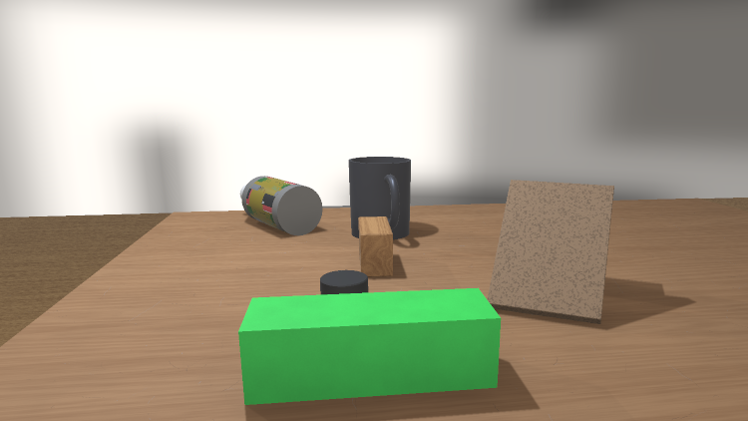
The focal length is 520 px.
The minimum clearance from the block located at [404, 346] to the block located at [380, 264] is 163mm.
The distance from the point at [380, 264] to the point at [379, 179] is 151mm.
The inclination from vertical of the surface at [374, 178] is 1 degree.
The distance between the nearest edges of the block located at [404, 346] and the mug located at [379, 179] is 261mm.
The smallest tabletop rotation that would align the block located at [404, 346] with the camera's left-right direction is 4 degrees.
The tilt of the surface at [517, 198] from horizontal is 48 degrees.
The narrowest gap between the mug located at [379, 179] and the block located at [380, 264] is 25mm.
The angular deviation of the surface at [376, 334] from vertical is 0 degrees.
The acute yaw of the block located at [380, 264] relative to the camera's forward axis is 3 degrees.
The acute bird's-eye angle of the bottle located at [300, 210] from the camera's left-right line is 54 degrees.
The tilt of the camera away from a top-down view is 78 degrees.
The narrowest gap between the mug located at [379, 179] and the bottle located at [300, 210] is 38mm.
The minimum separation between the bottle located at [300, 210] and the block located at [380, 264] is 120mm.
